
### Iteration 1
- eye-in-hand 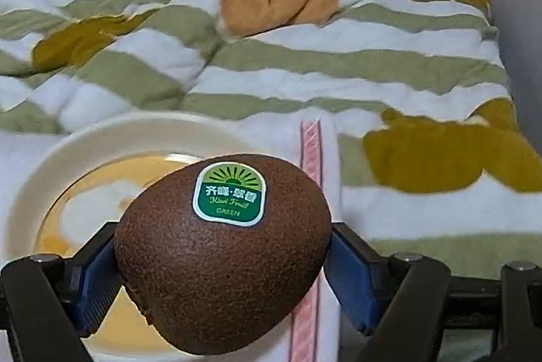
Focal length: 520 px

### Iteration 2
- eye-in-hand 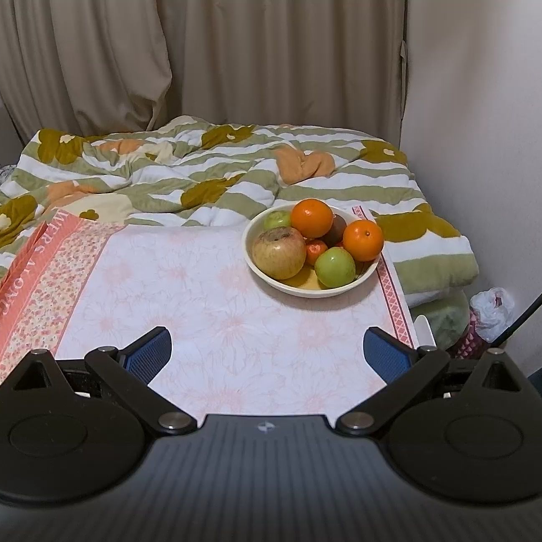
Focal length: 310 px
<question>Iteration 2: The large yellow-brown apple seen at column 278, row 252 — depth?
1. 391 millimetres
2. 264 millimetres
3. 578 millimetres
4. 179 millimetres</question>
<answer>1. 391 millimetres</answer>
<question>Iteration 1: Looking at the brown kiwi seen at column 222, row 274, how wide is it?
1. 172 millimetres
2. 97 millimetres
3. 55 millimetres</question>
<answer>3. 55 millimetres</answer>
